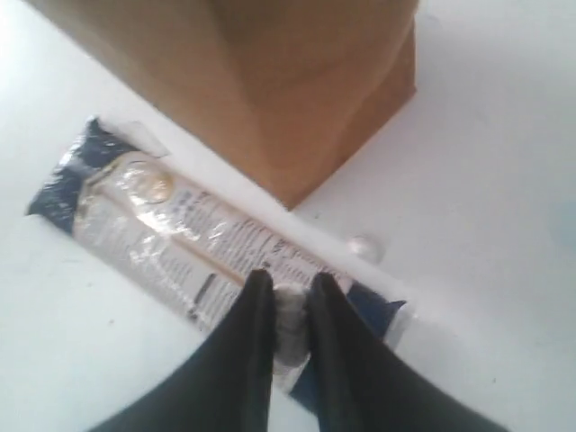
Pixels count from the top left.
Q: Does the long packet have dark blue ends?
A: Yes, it does.
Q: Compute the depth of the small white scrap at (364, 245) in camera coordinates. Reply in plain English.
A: Judging by eye, the small white scrap at (364, 245) is 32.9 centimeters from the camera.
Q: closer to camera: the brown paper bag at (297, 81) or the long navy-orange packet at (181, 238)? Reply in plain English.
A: Of the two, the brown paper bag at (297, 81) and the long navy-orange packet at (181, 238), the one nearest the camera is the brown paper bag.
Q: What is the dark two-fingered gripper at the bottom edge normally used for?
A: It is used for grasping and picking up objects.
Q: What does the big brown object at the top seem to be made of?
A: Brown paper or cardboard
